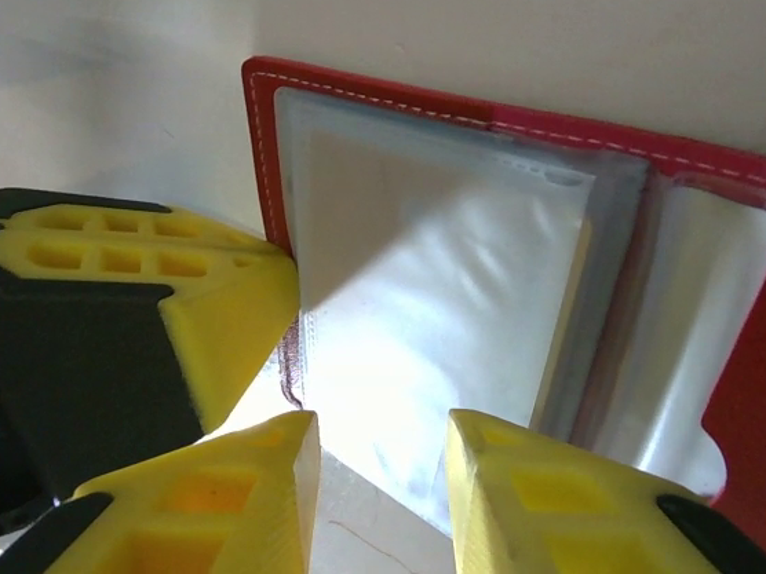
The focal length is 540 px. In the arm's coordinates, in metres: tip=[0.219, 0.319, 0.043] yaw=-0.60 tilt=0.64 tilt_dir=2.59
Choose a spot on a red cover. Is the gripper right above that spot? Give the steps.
Red cover: at (762, 412)
Spot straight below the gripper: (439, 379)
Gap right in the picture ≈ 0.049 m
Gap up in the picture ≈ 0.015 m (measured in the arm's xy plane; from this camera angle, the point appears below the landing spot)
Picture right, in the arm's axes = (cos(yaw), sin(yaw)) = (cos(-0.60), sin(-0.60)) = (0.825, -0.565)
Picture up, in the arm's axes = (-sin(yaw), cos(yaw)) = (0.565, 0.825)
Move = gap right × picture right + gap up × picture up = 0.049 × (0.825, -0.565) + 0.015 × (0.565, 0.825) = (0.049, -0.015) m
New position = tip + move = (0.219, 0.319) + (0.049, -0.015) = (0.268, 0.304) m
Distance to move = √(0.049² + (-0.015)²) = 0.051 m
Lined up (within 0.02 m)? 0.051 ≥ 0.02, so no
